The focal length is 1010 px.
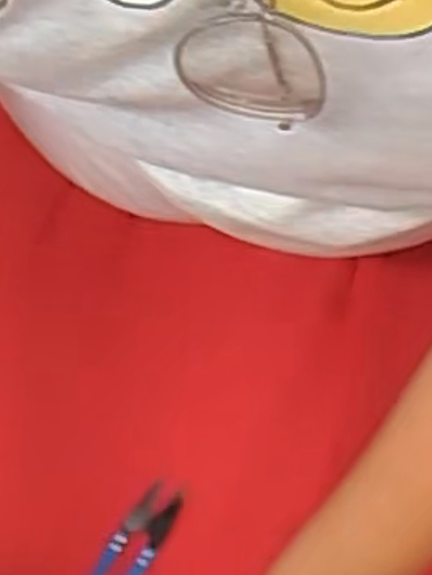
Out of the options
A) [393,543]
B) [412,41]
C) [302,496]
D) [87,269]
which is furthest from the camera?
[87,269]

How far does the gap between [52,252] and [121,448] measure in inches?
4.67

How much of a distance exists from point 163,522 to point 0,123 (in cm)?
25.0

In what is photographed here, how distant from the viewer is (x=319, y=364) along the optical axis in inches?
21.72

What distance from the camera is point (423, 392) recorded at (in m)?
0.408

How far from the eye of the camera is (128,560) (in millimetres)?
525

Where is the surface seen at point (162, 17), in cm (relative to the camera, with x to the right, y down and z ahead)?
(-1.5, -7.9, 30.5)

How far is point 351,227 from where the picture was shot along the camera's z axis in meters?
0.444

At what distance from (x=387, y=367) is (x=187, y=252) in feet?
0.438

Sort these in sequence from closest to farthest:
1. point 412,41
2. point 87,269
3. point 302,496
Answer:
point 412,41 → point 302,496 → point 87,269

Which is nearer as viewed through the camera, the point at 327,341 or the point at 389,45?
the point at 389,45

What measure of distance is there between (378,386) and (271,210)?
0.497 ft

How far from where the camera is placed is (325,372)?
550mm

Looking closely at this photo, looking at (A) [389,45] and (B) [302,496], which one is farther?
(B) [302,496]

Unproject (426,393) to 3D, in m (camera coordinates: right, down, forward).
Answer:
(0.086, 0.044, 0.406)

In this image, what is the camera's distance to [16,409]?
0.552 metres

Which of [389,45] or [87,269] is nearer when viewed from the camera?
[389,45]

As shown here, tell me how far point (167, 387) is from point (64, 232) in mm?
107

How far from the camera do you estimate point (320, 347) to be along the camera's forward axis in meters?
0.555

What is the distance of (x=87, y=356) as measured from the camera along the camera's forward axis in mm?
564

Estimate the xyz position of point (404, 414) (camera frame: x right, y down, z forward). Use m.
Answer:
(0.079, 0.053, 0.414)

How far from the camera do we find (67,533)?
53.1 centimetres

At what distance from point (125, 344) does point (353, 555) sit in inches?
7.90
